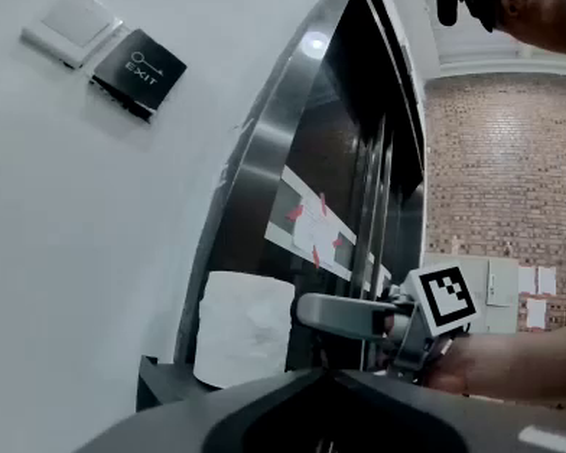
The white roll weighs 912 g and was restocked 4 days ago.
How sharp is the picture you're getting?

Somewhat soft and grainy

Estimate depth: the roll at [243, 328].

The depth of the roll at [243, 328] is 0.193 metres.

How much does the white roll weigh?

The white roll weighs 912 g.

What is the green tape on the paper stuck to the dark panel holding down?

The tape on that paper is red, not green, and it holds the paper to the panel.

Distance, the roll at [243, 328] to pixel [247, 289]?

Straight-line distance, the roll at [243, 328] to pixel [247, 289]: 0.038 metres.

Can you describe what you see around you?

I see a white wall with switch plates on the left, next to a dark, glossy panel or door with a metal frame and a paper taped to it. A white roll stands near my gripper, and a hand-held device with a black-and-white square marker is beside it. A brick wall and part of a person's arm are on the right.

